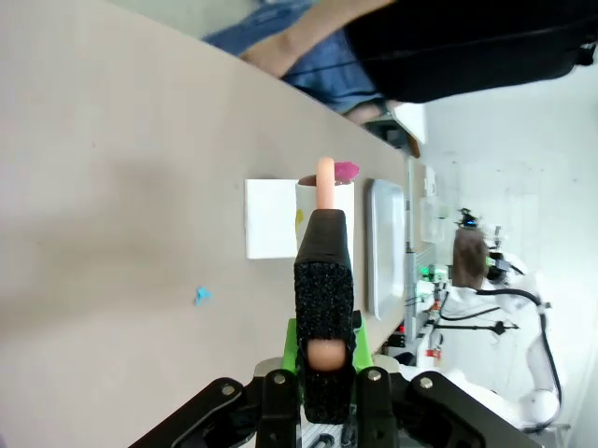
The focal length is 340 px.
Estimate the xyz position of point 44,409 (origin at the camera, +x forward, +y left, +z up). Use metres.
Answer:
(0.196, 0.212, -0.150)

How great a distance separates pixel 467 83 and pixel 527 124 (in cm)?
310.9

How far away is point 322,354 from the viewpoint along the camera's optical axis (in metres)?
0.11

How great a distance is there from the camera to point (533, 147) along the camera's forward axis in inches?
110.68

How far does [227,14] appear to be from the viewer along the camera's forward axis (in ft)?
4.80

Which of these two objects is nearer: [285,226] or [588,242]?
[285,226]

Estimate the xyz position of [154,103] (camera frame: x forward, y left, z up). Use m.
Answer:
(0.303, 0.144, 0.126)

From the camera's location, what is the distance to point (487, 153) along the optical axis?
3106mm

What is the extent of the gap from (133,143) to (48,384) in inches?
9.05

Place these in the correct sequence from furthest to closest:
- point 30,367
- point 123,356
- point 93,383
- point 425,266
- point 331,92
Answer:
1. point 425,266
2. point 331,92
3. point 123,356
4. point 93,383
5. point 30,367

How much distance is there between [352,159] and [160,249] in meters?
0.52

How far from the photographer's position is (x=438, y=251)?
3.22 m

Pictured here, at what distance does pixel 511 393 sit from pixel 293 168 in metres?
3.88

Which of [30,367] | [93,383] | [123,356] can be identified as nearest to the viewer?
[30,367]

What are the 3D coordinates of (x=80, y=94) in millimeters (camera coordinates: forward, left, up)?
(233, 187, 115)

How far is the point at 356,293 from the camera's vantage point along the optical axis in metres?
0.75

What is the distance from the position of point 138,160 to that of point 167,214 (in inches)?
2.47

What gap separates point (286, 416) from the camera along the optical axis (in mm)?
81

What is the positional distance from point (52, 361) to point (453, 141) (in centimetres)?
375.9

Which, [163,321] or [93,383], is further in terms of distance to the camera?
[163,321]

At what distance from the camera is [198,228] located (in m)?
0.36

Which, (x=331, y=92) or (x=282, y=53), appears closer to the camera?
(x=282, y=53)

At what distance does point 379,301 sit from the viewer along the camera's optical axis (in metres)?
0.90
